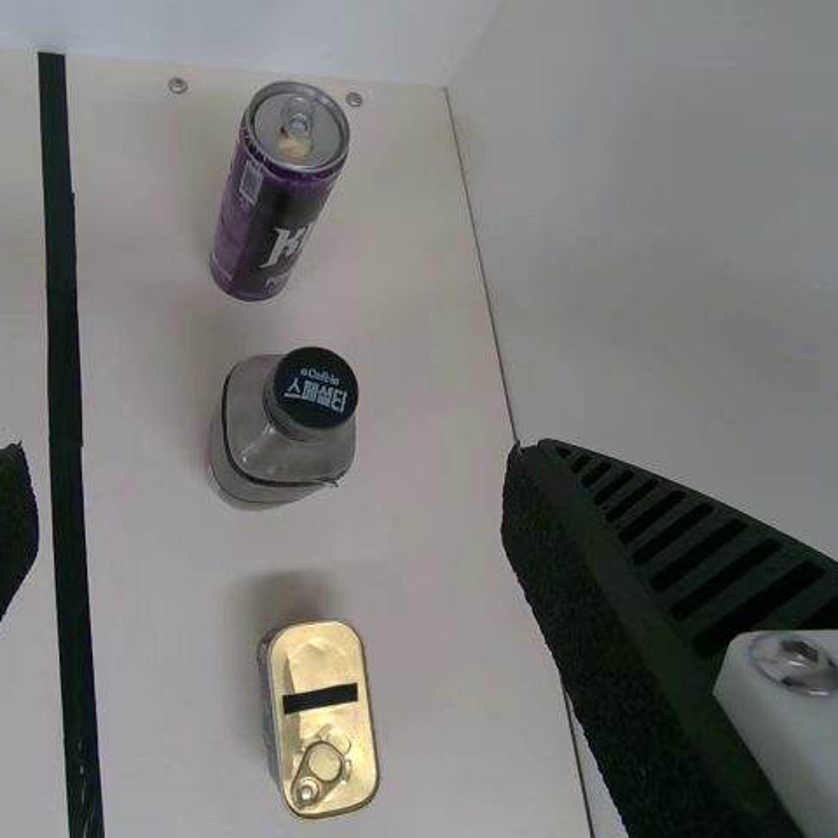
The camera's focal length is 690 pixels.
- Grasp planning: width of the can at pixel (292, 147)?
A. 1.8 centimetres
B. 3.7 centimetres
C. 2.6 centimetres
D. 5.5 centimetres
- D. 5.5 centimetres
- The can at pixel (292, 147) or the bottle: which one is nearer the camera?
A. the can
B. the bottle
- B. the bottle
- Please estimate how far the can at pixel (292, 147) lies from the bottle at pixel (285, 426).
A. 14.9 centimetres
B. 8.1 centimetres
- A. 14.9 centimetres
